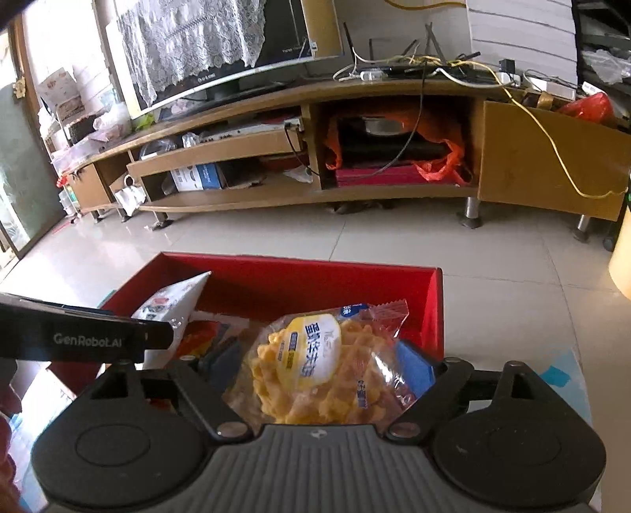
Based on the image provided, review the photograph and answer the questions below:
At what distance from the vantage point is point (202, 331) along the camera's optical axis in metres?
0.226

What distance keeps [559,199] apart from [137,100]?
1.427m

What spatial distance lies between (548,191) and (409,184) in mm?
346

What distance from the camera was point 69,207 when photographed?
1600mm

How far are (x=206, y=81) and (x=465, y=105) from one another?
0.801m

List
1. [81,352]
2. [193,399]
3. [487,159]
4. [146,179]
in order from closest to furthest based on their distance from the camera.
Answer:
[193,399] < [81,352] < [487,159] < [146,179]

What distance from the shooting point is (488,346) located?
46.6 centimetres

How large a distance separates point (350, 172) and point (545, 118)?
1.584 feet

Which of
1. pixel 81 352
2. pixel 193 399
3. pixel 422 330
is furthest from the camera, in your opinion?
pixel 422 330

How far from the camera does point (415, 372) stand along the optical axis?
0.336 ft

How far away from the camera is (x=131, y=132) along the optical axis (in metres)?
1.112

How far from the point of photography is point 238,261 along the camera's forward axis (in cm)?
25.4

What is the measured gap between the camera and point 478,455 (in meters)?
0.043

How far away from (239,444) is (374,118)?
0.744m

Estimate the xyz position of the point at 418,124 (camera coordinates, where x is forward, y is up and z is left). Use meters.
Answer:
(0.600, 0.350, -0.235)

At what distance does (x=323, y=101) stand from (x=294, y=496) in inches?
27.15

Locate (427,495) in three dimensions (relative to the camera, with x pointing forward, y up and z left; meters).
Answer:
(0.037, -0.038, -0.019)

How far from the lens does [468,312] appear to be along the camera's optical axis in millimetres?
530

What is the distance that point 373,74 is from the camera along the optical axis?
1.889 ft

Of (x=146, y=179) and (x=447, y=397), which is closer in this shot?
(x=447, y=397)

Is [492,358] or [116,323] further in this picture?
[492,358]

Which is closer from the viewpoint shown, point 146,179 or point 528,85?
point 528,85

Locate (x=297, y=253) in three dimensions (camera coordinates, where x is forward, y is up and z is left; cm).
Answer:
(76.7, 5.3, 5.5)
